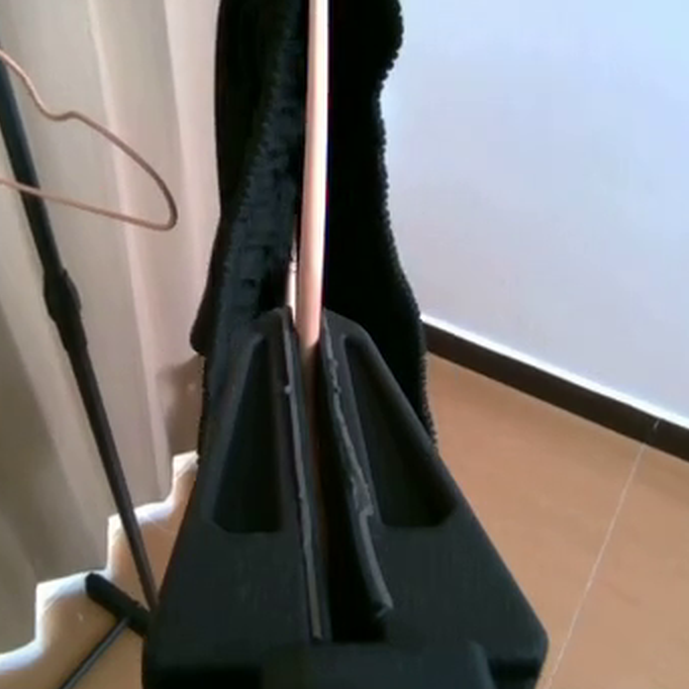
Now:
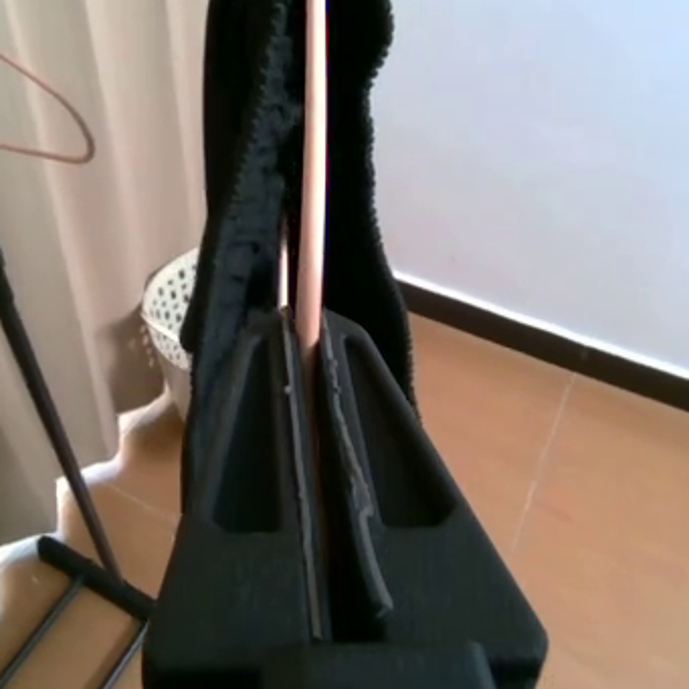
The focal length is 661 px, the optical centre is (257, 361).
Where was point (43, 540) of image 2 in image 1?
[91, 577]
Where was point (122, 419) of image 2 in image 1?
[176, 460]
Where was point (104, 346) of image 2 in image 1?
[164, 387]
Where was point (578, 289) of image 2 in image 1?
[652, 359]
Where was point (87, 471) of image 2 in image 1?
[140, 511]
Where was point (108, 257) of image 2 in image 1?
[175, 303]
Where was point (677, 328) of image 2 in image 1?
out of view
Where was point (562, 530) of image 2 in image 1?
[627, 612]
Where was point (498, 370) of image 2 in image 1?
[562, 437]
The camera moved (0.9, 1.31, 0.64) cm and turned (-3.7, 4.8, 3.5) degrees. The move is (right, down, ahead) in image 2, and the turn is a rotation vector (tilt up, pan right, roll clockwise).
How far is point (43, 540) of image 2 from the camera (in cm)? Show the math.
Match in image 1: (91, 577)
Lens distortion: small
With the camera's turn undone = (91, 577) rotated by (3.7, -4.8, -3.5) degrees = (47, 547)
Disparity in y = 547 - 540 = 7 px, too small to triangulate
Depth by eye: about 132.2 cm
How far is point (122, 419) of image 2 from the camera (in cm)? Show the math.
Match in image 1: (176, 460)
Lens distortion: small
With the camera's turn undone = (176, 460) rotated by (3.7, -4.8, -3.5) degrees = (125, 424)
Disparity in y = 424 - 419 = 5 px, too small to triangulate
Depth by eye: about 146.5 cm
